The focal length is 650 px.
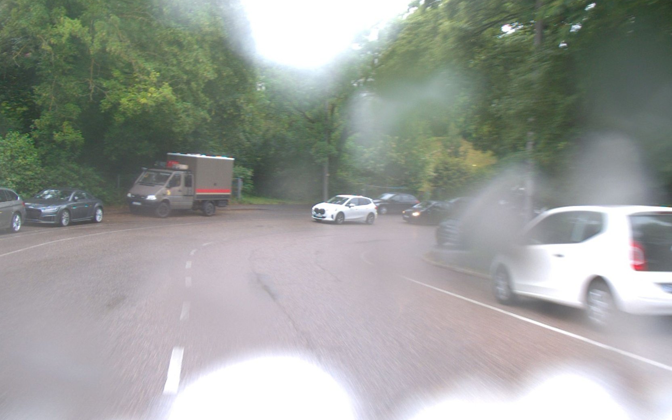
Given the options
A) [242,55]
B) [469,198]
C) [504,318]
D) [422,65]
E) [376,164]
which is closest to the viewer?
[504,318]

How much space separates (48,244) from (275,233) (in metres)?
10.1

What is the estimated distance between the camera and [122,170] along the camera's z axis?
1417 inches

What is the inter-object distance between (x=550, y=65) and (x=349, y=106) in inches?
1109

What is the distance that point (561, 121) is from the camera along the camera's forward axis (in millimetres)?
18679

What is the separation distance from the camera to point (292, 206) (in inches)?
1723

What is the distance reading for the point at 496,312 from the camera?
29.2 feet

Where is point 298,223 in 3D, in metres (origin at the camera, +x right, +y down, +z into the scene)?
(-1.91, 0.65, 33.41)

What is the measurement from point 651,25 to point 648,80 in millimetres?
1162

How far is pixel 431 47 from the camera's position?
883 inches

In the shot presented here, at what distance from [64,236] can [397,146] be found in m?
37.3

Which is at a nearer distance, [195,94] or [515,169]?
[515,169]

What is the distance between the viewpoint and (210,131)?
4543cm

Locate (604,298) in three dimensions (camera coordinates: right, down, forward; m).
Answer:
(3.21, 1.00, 7.77)

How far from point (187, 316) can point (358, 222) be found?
95.6 ft

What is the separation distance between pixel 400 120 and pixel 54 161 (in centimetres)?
2714

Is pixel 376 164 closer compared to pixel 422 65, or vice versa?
pixel 422 65

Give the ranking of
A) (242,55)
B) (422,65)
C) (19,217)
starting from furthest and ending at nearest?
1. (242,55)
2. (422,65)
3. (19,217)

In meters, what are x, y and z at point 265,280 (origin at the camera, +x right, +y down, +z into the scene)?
(-1.28, 1.23, 11.93)

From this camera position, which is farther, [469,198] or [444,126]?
[444,126]

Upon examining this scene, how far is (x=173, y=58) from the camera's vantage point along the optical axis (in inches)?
1233

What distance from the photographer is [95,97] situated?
113ft

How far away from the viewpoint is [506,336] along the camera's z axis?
7236 millimetres
